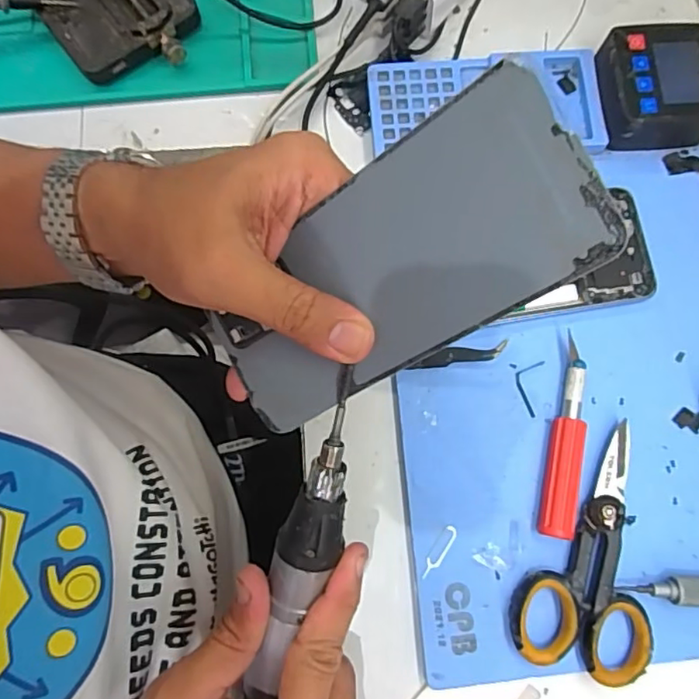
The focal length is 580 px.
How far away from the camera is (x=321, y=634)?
0.251 metres

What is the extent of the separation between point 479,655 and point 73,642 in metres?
0.206

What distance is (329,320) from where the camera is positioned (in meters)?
0.230

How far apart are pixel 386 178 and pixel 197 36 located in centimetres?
27.7

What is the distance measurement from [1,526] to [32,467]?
28 millimetres

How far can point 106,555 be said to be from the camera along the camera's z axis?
29.2 cm

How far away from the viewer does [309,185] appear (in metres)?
0.224

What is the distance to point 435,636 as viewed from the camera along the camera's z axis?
1.030ft

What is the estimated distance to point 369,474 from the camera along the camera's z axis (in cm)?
34.5

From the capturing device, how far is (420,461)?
34.0 centimetres

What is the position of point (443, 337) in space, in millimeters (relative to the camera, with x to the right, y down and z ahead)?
(37, -5, 222)

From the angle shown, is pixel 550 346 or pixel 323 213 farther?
pixel 550 346

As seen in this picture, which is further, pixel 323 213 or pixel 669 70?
pixel 669 70

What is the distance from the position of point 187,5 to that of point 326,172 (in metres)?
0.259

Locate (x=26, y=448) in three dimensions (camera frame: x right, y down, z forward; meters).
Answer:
(-0.152, 0.047, 0.280)

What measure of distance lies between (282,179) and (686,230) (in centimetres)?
29.3

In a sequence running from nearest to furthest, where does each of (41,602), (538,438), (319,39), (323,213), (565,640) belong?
(323,213) → (41,602) → (565,640) → (538,438) → (319,39)

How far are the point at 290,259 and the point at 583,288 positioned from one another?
0.662 feet

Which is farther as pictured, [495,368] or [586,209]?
[495,368]

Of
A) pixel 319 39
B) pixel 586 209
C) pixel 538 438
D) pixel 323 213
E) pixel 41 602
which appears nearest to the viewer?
pixel 586 209

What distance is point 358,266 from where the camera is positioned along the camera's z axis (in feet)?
0.758

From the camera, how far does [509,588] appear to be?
319 mm

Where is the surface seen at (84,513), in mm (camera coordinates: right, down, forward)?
(-129, 81, 287)
